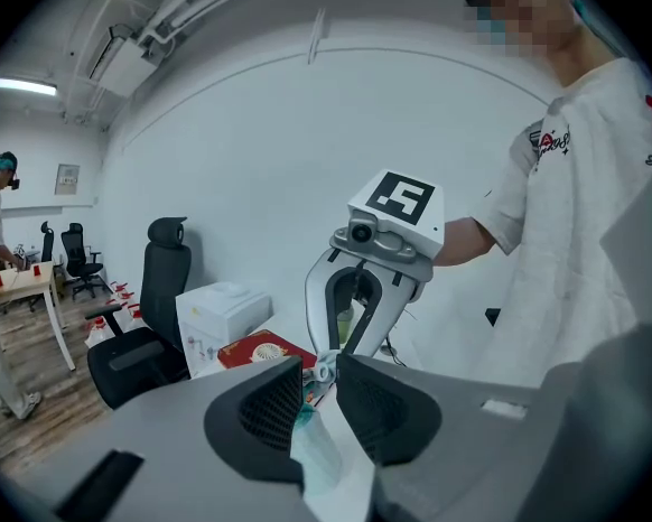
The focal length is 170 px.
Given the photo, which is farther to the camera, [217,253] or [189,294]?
[217,253]

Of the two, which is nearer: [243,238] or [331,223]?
[331,223]

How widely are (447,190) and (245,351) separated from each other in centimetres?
89.7

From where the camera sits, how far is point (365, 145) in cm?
62.9

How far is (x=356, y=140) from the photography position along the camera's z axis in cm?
63.4

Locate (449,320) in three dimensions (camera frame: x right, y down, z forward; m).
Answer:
(0.536, 0.252, 0.617)

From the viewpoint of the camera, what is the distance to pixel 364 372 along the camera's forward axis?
0.078 metres

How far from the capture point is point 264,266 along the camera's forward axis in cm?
78.7

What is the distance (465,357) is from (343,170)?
3.343 ft

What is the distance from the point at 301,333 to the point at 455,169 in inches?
35.97

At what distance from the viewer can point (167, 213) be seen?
3.070 feet

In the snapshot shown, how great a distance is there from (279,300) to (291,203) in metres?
0.458

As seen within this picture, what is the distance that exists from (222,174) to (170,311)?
2.602 ft

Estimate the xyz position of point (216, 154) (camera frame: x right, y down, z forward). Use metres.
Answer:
(-0.625, -0.630, 0.796)

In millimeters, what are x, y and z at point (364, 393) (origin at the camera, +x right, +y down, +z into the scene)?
(21, 71, 75)

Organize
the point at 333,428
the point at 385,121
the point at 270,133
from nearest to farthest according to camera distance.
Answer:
the point at 333,428 < the point at 385,121 < the point at 270,133

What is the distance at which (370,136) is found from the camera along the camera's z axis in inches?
24.41

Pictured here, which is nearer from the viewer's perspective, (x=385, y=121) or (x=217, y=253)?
(x=385, y=121)

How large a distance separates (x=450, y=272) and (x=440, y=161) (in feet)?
1.485

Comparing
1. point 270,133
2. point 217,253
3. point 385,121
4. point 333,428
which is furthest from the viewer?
point 217,253

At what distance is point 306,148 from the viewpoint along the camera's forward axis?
0.686m

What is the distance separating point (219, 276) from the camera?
33.76 inches

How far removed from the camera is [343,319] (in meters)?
0.574
